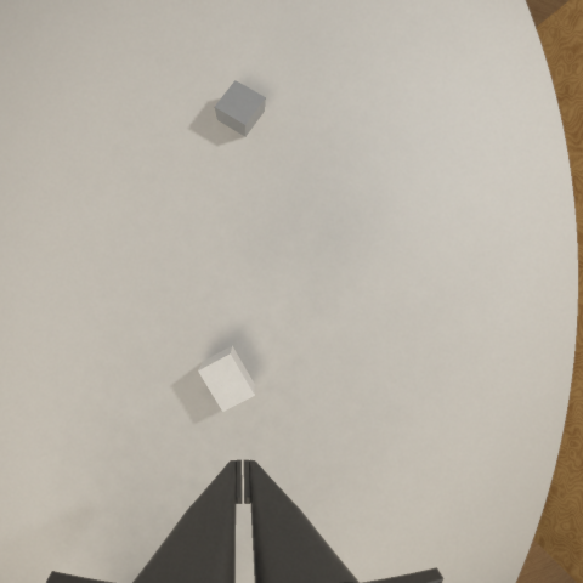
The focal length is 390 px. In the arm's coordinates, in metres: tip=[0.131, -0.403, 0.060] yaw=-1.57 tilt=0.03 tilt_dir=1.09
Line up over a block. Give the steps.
Block: pixel (227, 378)
Where the gripper would land: (245, 393)
Offset right in the picture ≈ -0.013 m
Offset up in the picture ≈ 0.011 m
Picture right, in the arm's axes = (cos(yaw), sin(yaw)) = (cos(-1.57), sin(-1.57)) = (0.001, -1.000)
Picture up, in the arm's axes = (-sin(yaw), cos(yaw)) = (1.000, 0.001)
Move = offset right × picture right + offset up × picture up = -0.013 × (0.001, -1.000) + 0.011 × (1.000, 0.001) = (0.011, 0.013) m
New position = tip + move = (0.131, -0.403) + (0.011, 0.013) = (0.142, -0.390) m
Distance to move = √(0.011² + 0.013²) = 0.017 m
Already lined up (within 0.02 m)? 0.017 < 0.02, so yes
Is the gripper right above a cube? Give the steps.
Cube: pixel (239, 108)
Where the gripper would land: (245, 393)
Offset right in the picture ≈ -0.005 m
Offset up in the picture ≈ 0.208 m
Picture right, in the arm's axes = (cos(yaw), sin(yaw)) = (cos(-1.57), sin(-1.57)) = (0.001, -1.000)
Picture up, in the arm's axes = (-sin(yaw), cos(yaw)) = (1.000, 0.001)
Move = offset right × picture right + offset up × picture up = -0.005 × (0.001, -1.000) + 0.208 × (1.000, 0.001) = (0.208, 0.005) m
New position = tip + move = (0.131, -0.403) + (0.208, 0.005) = (0.339, -0.398) m
Distance to move = √(0.208² + 0.005²) = 0.208 m
Lined up (within 0.02 m)? 0.208 ≥ 0.02, so no
